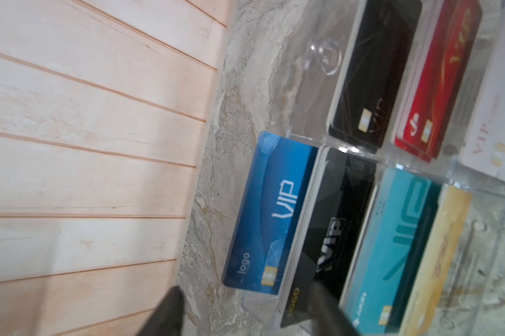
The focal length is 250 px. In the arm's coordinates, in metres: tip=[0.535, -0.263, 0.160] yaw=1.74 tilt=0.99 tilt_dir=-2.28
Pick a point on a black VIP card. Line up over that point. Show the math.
Black VIP card: pixel (330, 245)
Spot straight below the gripper: (307, 276)
Gap right in the picture ~ 0.006 m
Gap up in the picture ~ 0.013 m
Picture right, in the arm's axes = (cos(yaw), sin(yaw)) = (cos(1.74), sin(1.74)) = (-0.168, 0.986)
Picture up, in the arm's axes = (-sin(yaw), cos(yaw)) = (-0.986, -0.168)
Move = gap right * picture right + gap up * picture up = 0.006 * (-0.168, 0.986) + 0.013 * (-0.986, -0.168) = (-0.014, 0.004) m
Target = tip + move = (0.535, -0.263) + (-0.014, 0.004) = (0.521, -0.259) m
Length of the move = sqrt((-0.014)**2 + 0.004**2) = 0.015 m
Lined up before the move (within 0.02 m)? 0.015 < 0.02, so yes
